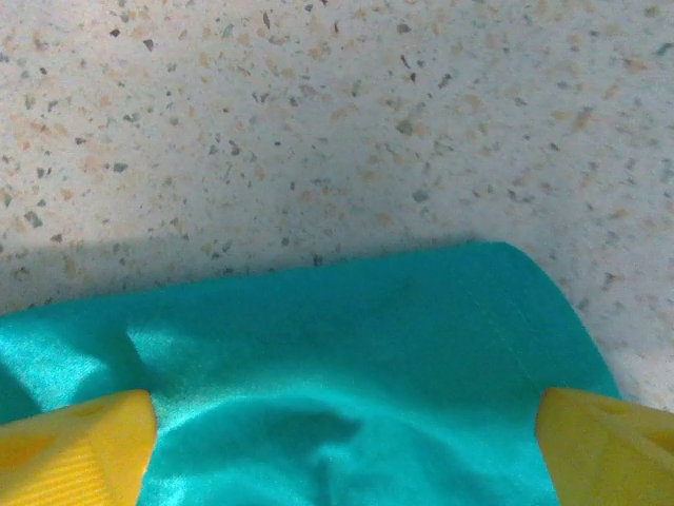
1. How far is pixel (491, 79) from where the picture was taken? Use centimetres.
It's roughly 10 centimetres from the lens.
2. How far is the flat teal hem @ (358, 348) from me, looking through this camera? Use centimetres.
Estimated at 10 centimetres.
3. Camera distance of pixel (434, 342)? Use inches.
Depth: 4 inches.
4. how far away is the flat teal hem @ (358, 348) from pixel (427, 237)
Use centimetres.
Around 3 centimetres.
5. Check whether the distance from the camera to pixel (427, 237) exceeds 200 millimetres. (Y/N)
N
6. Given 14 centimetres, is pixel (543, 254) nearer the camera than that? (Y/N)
Y
